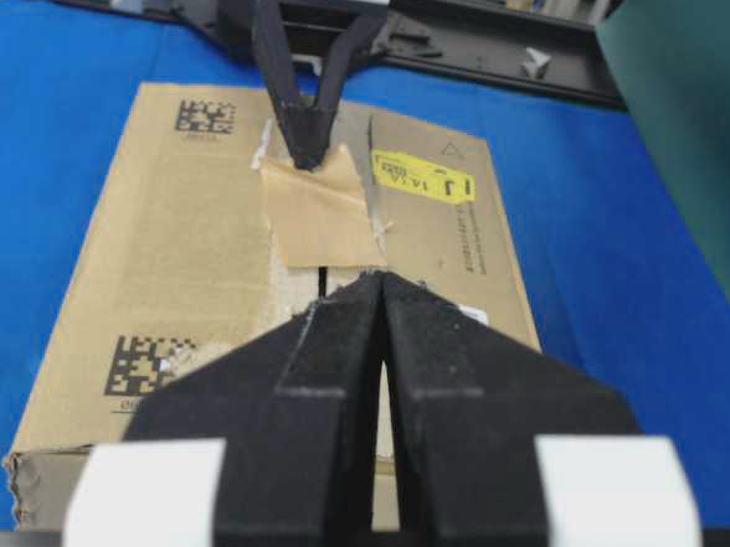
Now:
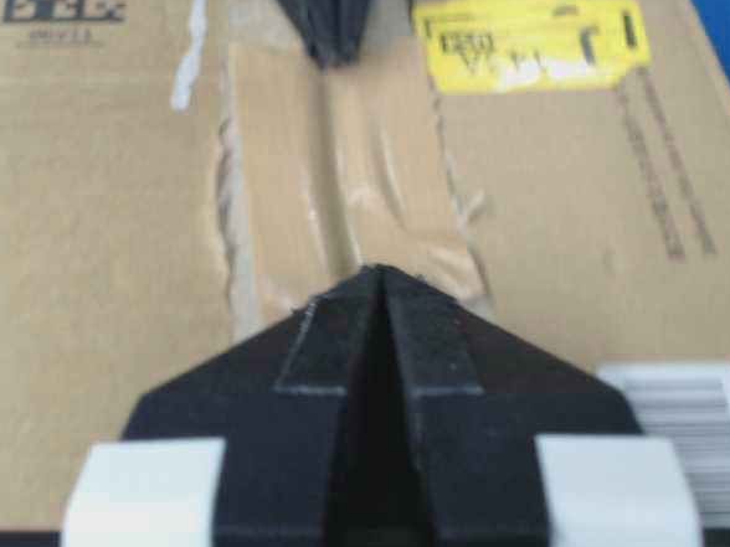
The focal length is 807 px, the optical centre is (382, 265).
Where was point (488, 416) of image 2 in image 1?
on the gripper
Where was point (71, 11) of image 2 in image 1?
[206, 128]
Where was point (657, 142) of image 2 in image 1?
[472, 228]
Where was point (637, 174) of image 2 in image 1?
[460, 237]
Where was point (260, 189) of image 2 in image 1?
[288, 202]
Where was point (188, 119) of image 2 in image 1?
[258, 172]
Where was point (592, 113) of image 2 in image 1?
[444, 211]
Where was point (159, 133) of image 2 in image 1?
[243, 176]
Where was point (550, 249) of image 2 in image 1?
[415, 253]
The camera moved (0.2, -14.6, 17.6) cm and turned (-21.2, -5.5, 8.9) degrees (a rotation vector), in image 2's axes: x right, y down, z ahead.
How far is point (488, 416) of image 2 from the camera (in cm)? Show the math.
In image 1: it moves with the camera, so can't triangulate
Depth by eye ≈ 9.3 cm
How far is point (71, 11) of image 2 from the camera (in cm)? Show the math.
In image 1: (206, 128)
Lens distortion: small
Corrected for the turn = (206, 128) rotated by (21.2, 5.5, -8.9) degrees = (221, -181)
Disparity in y = -181 − 11 = -192 px
Pixels from centre = -181 − 265 = -446 px
Depth = (focal length × move down − pixels from centre × move ahead) / disparity = (807 × (-14.6) − (-446) × 17.6) / (-192) = (-11782.2 − (-7849.6)) / (-192) = -3932.6 / (-192) = 20.5 cm
